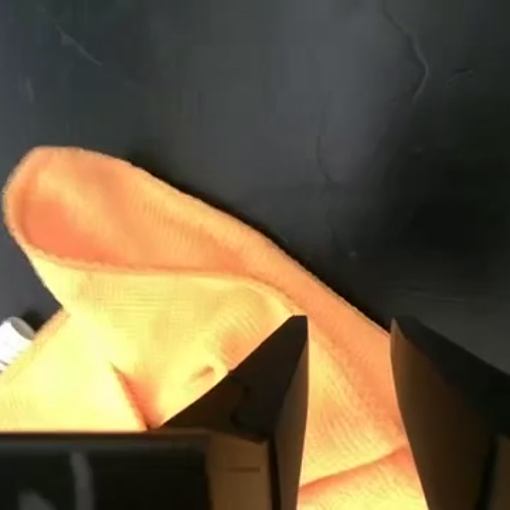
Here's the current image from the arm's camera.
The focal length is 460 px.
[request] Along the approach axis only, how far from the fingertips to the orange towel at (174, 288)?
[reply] 17 mm ahead.
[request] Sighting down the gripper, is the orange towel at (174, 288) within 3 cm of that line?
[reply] no
